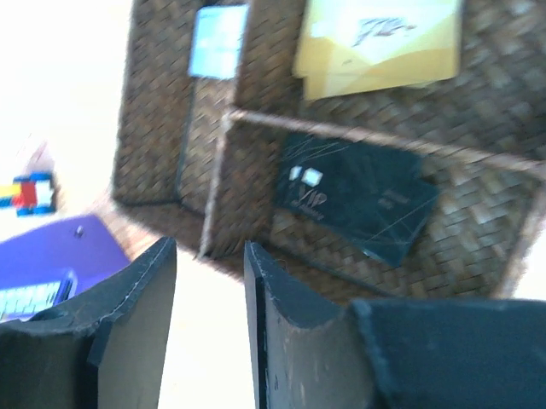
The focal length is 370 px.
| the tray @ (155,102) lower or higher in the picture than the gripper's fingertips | higher |
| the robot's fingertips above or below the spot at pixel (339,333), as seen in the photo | above |
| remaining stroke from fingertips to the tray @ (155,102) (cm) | 17.4 |
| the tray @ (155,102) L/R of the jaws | left |
